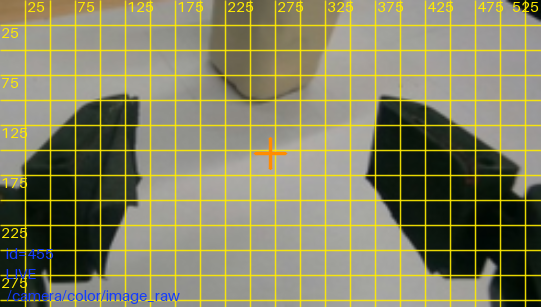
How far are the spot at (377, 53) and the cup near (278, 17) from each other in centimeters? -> 19.8 cm
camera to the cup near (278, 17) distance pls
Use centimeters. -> 27.2 cm
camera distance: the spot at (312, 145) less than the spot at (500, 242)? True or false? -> false
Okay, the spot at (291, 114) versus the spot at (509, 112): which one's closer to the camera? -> the spot at (291, 114)
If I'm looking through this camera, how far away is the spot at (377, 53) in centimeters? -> 43.5 cm
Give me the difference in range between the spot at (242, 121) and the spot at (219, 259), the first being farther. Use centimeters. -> 8.3 cm
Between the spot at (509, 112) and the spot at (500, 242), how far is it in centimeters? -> 39.1 cm
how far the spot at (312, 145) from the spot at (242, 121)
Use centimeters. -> 6.0 cm
